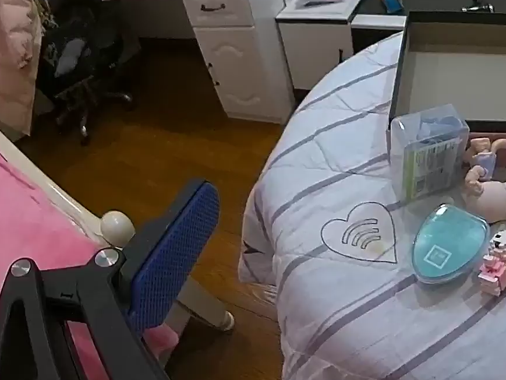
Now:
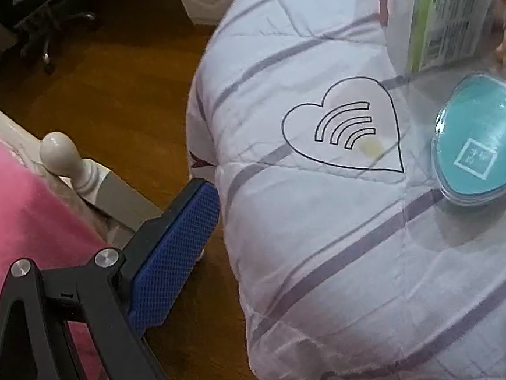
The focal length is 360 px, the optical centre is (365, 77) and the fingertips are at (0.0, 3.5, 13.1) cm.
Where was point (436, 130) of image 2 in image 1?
[415, 239]
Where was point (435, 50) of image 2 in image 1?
[421, 186]
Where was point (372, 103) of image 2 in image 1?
[379, 220]
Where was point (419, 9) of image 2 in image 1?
[407, 166]
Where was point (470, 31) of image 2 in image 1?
[444, 173]
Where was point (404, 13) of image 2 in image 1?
[398, 166]
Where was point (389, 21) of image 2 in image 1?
[391, 167]
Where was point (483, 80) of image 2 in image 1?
[447, 208]
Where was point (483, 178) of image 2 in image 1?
[440, 268]
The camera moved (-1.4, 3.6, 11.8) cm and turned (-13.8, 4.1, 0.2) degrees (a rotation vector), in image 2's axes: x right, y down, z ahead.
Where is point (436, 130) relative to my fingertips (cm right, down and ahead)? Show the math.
Match in image 1: (415, 239)
Lens distortion: too large to triangulate
Depth ≈ 16.6 cm
Right of the camera = (x - centre x) * depth / focal length = (436 - 365) * 16.6 / 360 = 3.3 cm
Down from the camera = (y - centre y) * depth / focal length = (130 - 77) * 16.6 / 360 = 2.4 cm
Offset = (right, down, depth) - fingertips = (3.3, 2.4, 16.6) - (0.0, 3.5, 13.1) = (3.3, -1.1, 3.5) cm
Would the fingertips close on that exact spot? no
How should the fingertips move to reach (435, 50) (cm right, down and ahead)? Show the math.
Match in image 1: (421, 186)
Lens distortion: too large to triangulate
Depth ≈ 20.9 cm
Right of the camera = (x - centre x) * depth / focal length = (435 - 365) * 20.9 / 360 = 4.1 cm
Down from the camera = (y - centre y) * depth / focal length = (50 - 77) * 20.9 / 360 = -1.6 cm
Offset = (right, down, depth) - fingertips = (4.1, -1.6, 20.9) - (0.0, 3.5, 13.1) = (4.1, -5.1, 7.8) cm
Would the fingertips close on that exact spot? no
